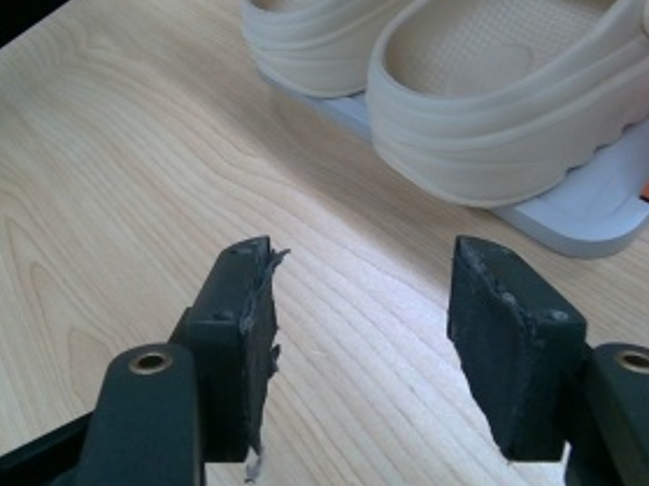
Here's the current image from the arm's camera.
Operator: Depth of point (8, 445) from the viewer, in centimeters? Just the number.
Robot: 22.1
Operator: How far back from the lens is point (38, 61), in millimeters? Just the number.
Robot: 409
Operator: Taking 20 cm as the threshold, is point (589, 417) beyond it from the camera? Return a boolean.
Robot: false
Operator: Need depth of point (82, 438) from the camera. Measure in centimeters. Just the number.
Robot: 6.6
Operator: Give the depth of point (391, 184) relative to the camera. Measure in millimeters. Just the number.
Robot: 244
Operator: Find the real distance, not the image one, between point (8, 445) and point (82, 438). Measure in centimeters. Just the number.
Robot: 20.0
